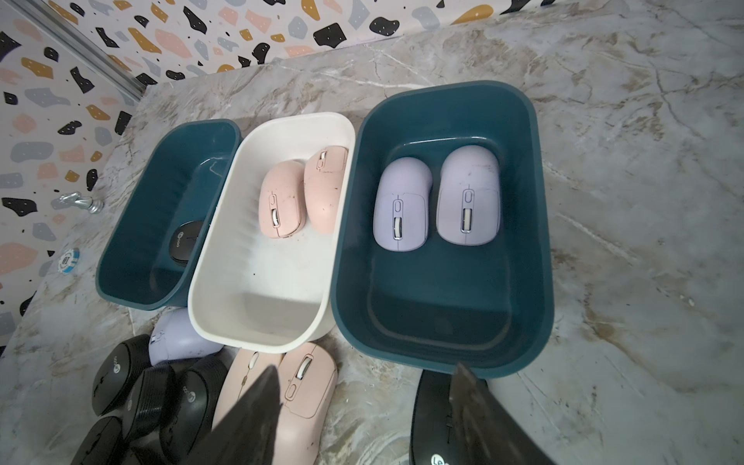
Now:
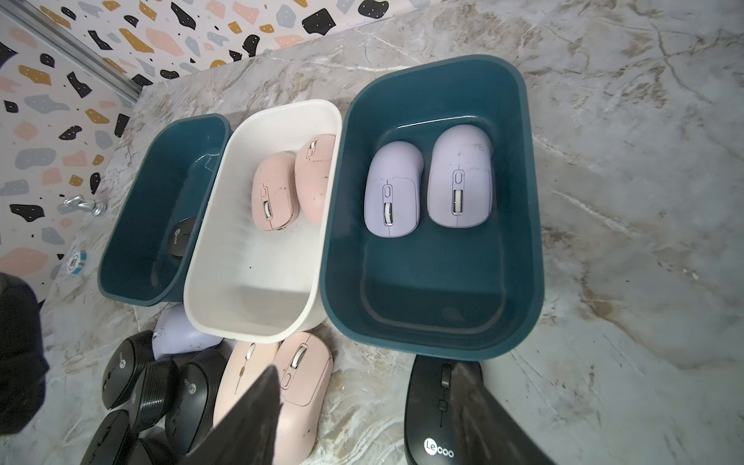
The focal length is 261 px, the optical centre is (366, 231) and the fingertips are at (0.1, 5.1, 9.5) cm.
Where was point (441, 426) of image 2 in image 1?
[449, 443]
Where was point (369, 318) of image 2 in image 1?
[376, 331]
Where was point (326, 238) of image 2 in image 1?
[337, 249]
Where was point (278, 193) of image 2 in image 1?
[286, 201]
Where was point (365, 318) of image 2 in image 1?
[372, 330]
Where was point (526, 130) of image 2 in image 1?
[536, 156]
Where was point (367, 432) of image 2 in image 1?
[371, 446]
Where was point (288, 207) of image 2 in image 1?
[296, 216]
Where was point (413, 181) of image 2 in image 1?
[423, 197]
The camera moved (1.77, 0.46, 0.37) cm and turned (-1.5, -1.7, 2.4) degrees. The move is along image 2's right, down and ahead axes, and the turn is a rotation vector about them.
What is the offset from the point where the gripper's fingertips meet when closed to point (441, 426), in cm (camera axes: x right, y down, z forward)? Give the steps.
In image 1: (449, 443)
Lens distortion: small
Without the rotation = (449, 443) rotated by (1.5, 1.7, -2.4) degrees = (464, 430)
Disparity in x = 464 − 441 = 23 px
Pixels from centre = 464 − 366 = 98 px
Depth = (focal length × move right − pixels from centre × move ahead) / disparity = (261 × 1.77 − 98 × 0.37) / 23 = (461.97 − 36.26) / 23 = 425.71 / 23 = 18.5 cm
Right of the camera ≈ 5.4 cm
Down from the camera ≈ 12.9 cm
Offset = (right, down, depth) − fingertips = (5.4, 12.9, 18.5) − (0.1, 5.1, 9.5) = (5.3, 7.8, 9.0) cm
Between the fingers? no
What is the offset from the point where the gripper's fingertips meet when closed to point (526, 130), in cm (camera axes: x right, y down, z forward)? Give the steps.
In image 1: (536, 156)
Lens distortion: small
Without the rotation = (536, 156) rotated by (1.5, 1.7, -2.4) degrees = (545, 140)
Disparity in x = 545 − 526 = 19 px
Pixels from centre = 545 − 366 = 179 px
Depth = (focal length × move right − pixels from centre × move ahead) / disparity = (261 × 1.77 − 179 × 0.37) / 19 = (461.97 − 66.23) / 19 = 395.74 / 19 = 20.8 cm
Right of the camera ≈ 12.9 cm
Down from the camera ≈ -7.5 cm
Offset = (right, down, depth) − fingertips = (12.9, -7.5, 20.8) − (0.1, 5.1, 9.5) = (12.8, -12.6, 11.3) cm
Between the fingers? no
